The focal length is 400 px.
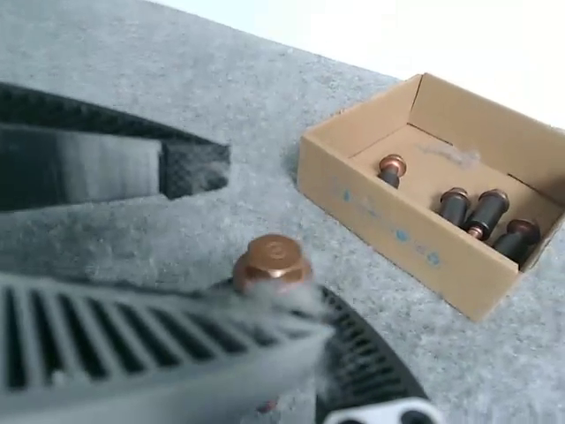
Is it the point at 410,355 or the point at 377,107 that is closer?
the point at 410,355

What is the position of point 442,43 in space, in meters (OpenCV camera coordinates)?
(0.150, -0.169, 0.400)

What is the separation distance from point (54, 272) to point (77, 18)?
43.6 cm

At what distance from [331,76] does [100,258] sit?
1.040ft

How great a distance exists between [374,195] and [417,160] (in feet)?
0.38

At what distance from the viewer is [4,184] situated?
0.267 ft

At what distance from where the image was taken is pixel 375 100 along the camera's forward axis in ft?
1.02

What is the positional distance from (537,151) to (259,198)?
21.4 centimetres

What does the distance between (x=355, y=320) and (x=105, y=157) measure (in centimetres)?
7.3

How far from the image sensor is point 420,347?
210mm

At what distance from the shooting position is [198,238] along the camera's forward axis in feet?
0.85

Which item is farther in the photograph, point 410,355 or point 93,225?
point 93,225

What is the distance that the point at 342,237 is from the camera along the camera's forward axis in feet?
0.88

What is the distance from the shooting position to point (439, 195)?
12.02 inches

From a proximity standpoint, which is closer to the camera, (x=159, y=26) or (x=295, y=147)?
(x=295, y=147)

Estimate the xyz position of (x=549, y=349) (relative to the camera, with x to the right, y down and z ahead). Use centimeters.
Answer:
(13.7, 7.3, 21.3)

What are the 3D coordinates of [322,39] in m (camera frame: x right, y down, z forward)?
(0.034, -0.196, 0.453)

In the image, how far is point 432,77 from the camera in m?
0.33

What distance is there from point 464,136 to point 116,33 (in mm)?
428

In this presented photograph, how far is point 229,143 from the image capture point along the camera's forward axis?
1.126ft

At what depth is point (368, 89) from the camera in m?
0.43

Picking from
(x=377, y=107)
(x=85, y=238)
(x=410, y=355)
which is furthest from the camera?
(x=377, y=107)

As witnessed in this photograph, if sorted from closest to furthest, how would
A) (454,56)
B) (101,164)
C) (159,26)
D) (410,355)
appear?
(101,164)
(410,355)
(454,56)
(159,26)
